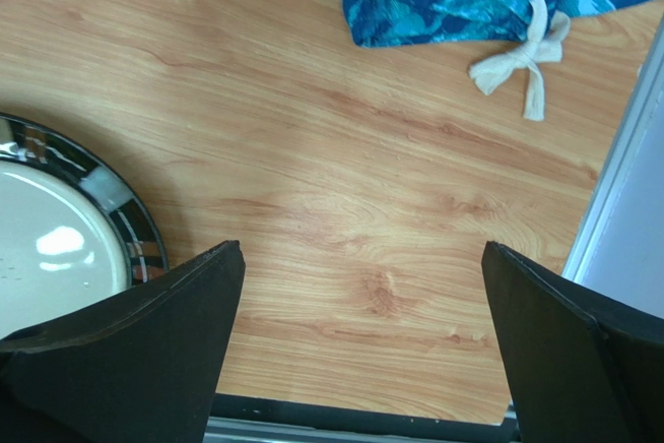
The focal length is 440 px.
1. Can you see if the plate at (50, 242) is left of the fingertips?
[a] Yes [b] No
a
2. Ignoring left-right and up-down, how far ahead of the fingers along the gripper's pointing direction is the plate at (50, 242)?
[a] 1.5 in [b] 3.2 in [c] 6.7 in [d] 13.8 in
b
